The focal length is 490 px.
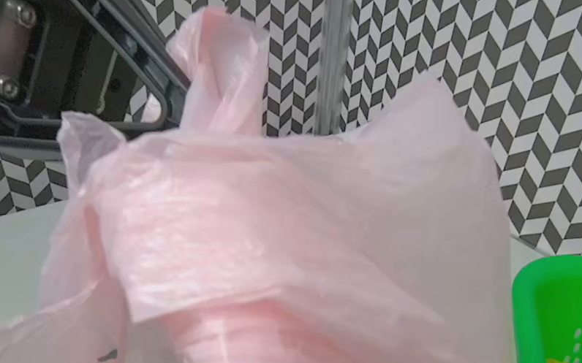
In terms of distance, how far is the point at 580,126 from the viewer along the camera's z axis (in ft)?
1.849

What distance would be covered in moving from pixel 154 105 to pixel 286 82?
2.295ft

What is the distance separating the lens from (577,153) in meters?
0.569

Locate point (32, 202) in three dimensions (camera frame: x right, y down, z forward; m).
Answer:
(-0.351, 0.029, 0.649)

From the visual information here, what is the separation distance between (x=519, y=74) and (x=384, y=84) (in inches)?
8.09

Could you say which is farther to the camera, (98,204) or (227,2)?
(227,2)

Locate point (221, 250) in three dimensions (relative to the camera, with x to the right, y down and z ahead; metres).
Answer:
(-0.012, 0.012, 0.083)

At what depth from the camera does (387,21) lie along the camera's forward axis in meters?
0.763

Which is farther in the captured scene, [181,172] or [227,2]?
[227,2]

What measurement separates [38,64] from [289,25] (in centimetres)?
67.7

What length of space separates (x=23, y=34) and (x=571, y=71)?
55.4 cm

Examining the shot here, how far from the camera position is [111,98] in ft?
0.530

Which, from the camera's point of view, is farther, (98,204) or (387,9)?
(387,9)

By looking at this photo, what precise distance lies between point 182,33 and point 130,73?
1.13 inches

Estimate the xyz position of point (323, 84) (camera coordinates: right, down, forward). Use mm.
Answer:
(54, -141, 875)

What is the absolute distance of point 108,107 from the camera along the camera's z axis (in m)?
0.161

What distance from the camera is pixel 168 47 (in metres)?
0.145

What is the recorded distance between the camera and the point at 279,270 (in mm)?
83

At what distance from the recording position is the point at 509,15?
61.6cm

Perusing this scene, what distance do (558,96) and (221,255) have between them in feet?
1.924

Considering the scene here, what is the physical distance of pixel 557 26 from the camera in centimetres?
57.5
